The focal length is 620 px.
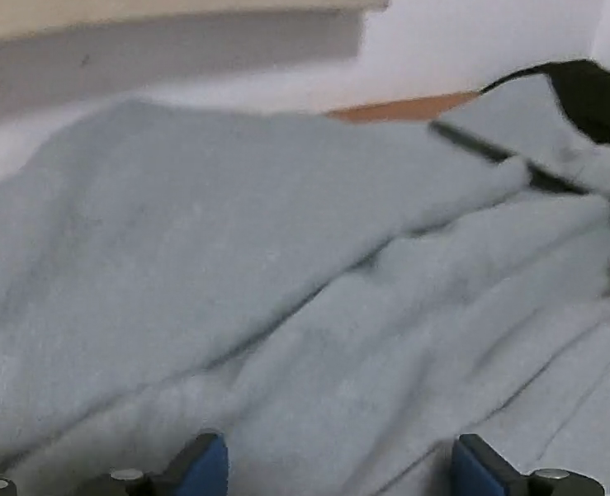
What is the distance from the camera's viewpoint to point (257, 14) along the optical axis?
36.2 centimetres

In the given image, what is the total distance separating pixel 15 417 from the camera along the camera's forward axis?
15.3 cm

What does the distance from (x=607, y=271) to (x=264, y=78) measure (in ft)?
0.778

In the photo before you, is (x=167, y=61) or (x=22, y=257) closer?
(x=22, y=257)

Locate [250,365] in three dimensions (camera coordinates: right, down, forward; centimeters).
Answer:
(-1.7, 3.5, 18.6)

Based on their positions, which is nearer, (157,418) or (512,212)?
(157,418)

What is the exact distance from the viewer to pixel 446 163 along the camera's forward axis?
1.151 ft

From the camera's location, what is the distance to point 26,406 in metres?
0.157

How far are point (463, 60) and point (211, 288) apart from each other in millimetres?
421

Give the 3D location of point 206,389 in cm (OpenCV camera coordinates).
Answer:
(-2.8, 4.0, 17.4)

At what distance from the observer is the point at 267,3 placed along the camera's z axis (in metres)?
0.313

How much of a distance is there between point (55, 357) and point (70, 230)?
0.222 feet

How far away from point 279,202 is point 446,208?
8.4 centimetres

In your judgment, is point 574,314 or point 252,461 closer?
point 252,461

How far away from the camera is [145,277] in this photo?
217 millimetres

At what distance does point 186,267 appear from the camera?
225 mm

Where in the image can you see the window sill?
[14,7]

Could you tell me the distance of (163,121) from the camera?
30.8cm
